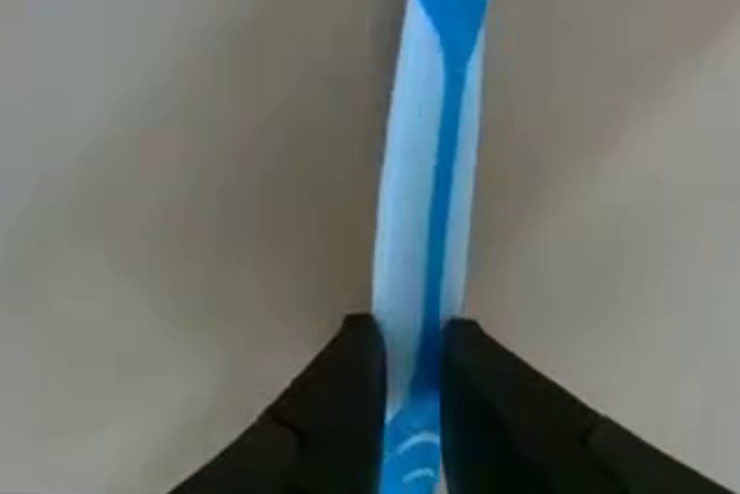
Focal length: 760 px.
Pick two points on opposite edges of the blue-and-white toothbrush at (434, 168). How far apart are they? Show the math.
Real size ≈ 1.2 cm
Edges: (385, 163), (473, 173)
Apparent size = √((473 - 385)² + (173 - 163)²) = 89 px
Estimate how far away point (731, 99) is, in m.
0.104
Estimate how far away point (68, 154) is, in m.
0.101
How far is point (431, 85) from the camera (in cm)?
9.4
